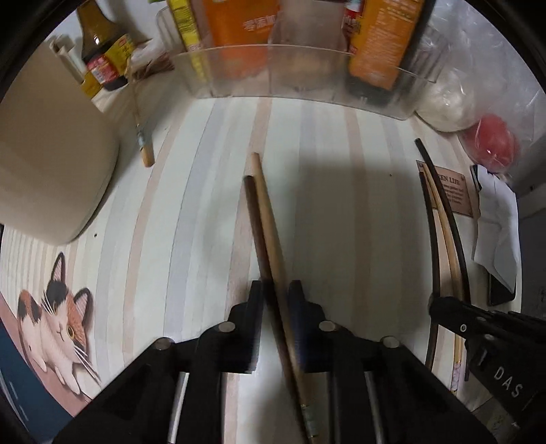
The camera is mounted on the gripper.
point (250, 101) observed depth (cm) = 18.1
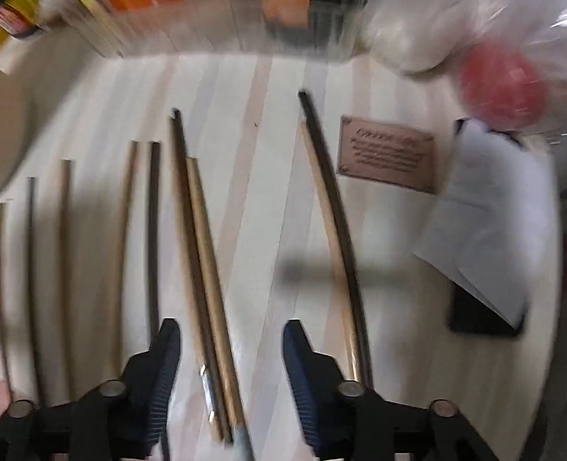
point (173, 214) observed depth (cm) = 21.1
